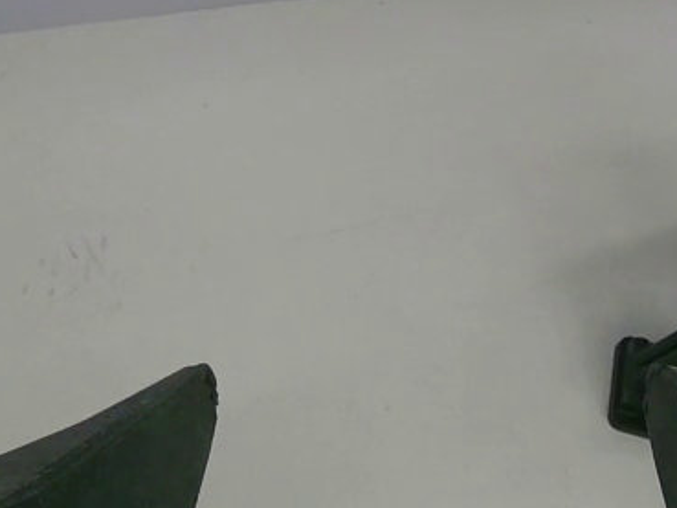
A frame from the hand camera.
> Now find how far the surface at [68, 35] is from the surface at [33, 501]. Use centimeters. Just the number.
59.8
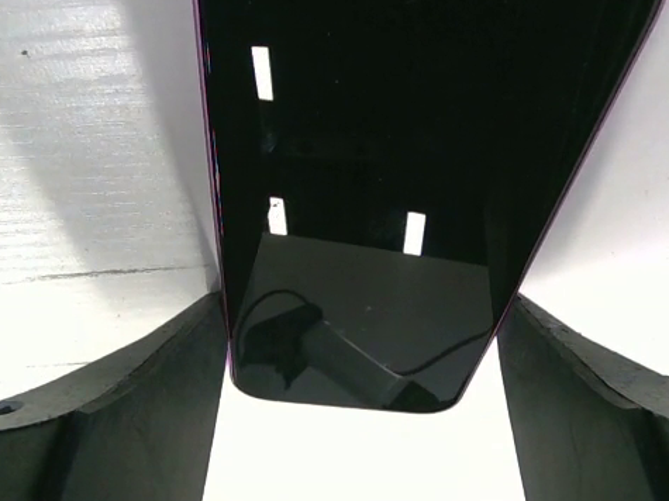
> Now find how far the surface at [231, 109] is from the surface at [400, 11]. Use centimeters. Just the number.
3.3
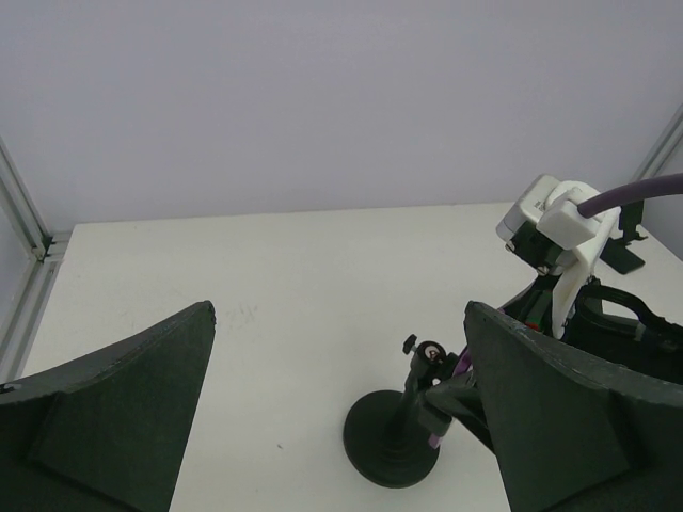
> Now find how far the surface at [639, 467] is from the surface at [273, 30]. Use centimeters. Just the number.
62.8
